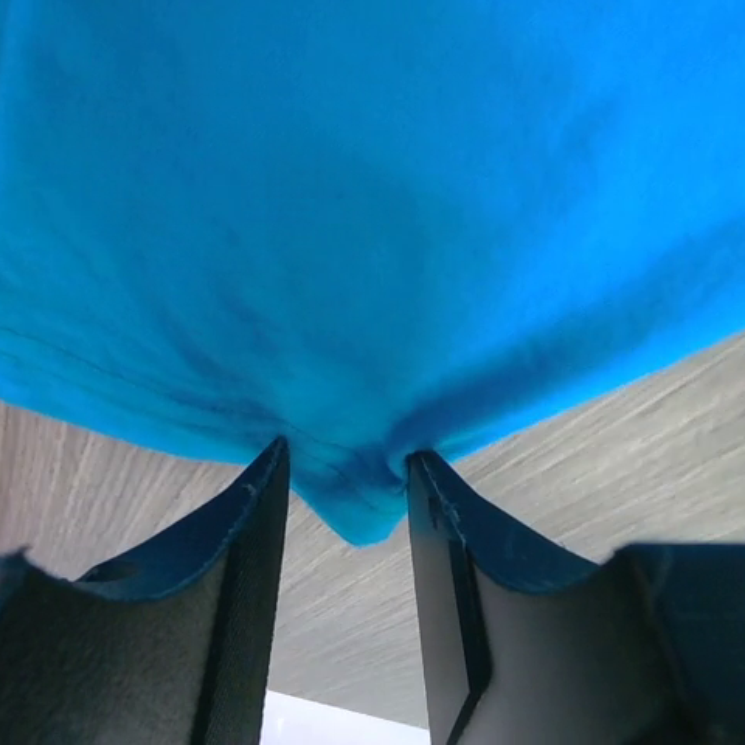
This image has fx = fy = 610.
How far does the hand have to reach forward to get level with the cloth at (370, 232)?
Around 0.007 m to go.
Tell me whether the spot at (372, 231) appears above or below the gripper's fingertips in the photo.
The spot at (372, 231) appears above the gripper's fingertips in the photo.
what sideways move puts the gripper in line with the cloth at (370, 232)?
Roughly 0.004 m to the right for the cloth at (370, 232).
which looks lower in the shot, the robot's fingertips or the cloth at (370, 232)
The robot's fingertips are lower in the shot.
